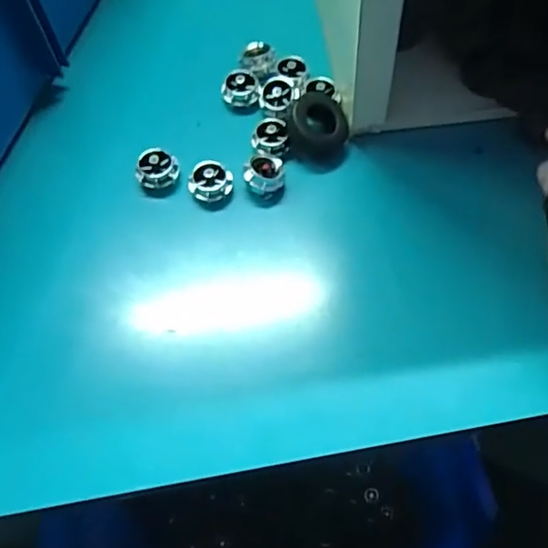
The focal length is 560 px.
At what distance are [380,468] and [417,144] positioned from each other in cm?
66.2

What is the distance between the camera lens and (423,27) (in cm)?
37.5

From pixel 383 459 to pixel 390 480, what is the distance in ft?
0.115

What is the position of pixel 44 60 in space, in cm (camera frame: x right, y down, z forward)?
(-14.9, -14.0, 39.2)

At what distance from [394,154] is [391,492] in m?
0.679

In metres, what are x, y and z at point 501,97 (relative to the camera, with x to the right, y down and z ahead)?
(0.150, -0.116, 0.365)

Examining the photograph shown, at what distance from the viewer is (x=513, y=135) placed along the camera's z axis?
357 mm

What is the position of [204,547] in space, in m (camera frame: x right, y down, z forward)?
(-0.109, 0.436, 0.884)

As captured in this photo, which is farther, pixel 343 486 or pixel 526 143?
pixel 343 486

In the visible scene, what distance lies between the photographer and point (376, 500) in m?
0.877

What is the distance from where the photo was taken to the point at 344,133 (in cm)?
36.2

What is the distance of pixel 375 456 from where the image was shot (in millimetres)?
891

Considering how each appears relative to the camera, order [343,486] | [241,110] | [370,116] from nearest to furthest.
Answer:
[370,116] < [241,110] < [343,486]

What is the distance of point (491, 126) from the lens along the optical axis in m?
0.363

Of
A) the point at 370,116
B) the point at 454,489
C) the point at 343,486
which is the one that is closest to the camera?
the point at 370,116

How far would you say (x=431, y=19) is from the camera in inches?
14.73

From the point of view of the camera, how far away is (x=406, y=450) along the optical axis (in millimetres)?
892

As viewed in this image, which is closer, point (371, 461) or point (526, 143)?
point (526, 143)

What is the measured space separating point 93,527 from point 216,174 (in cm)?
58.6

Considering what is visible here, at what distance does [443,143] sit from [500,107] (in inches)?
1.71

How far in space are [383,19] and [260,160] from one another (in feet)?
0.339

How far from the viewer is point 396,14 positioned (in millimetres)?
293

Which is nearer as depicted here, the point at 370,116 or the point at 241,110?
the point at 370,116
